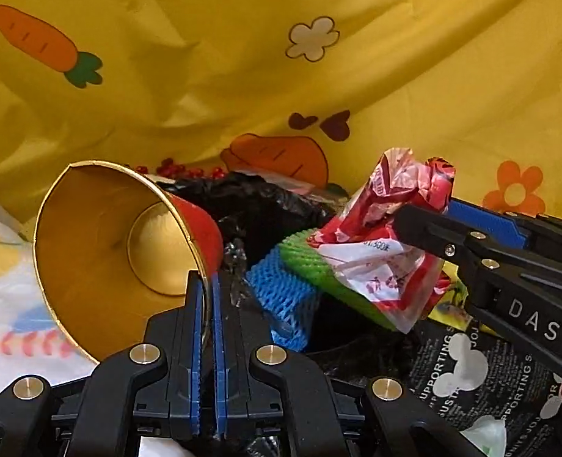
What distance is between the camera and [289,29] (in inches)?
14.15

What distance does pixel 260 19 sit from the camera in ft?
1.157

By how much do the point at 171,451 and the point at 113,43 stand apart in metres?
0.385

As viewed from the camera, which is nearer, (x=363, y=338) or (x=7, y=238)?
(x=363, y=338)

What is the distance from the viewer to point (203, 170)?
0.528 m

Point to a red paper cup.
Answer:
(115, 248)

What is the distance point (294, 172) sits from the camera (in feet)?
1.708

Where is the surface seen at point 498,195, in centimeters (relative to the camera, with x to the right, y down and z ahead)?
(26.9, -3.2, 39.9)

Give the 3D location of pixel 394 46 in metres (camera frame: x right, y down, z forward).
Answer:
(0.135, -0.195, 0.369)

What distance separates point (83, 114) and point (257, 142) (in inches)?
9.27

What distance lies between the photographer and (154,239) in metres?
0.170

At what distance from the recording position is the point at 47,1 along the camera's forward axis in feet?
0.910

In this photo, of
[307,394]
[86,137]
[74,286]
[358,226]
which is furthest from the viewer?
[86,137]

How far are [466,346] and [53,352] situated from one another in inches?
16.54

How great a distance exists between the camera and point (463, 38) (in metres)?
0.335

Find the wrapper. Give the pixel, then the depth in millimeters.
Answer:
(383, 242), 180 millimeters

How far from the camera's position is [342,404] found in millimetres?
77

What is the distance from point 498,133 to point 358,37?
0.647 ft

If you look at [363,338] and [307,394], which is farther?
[363,338]
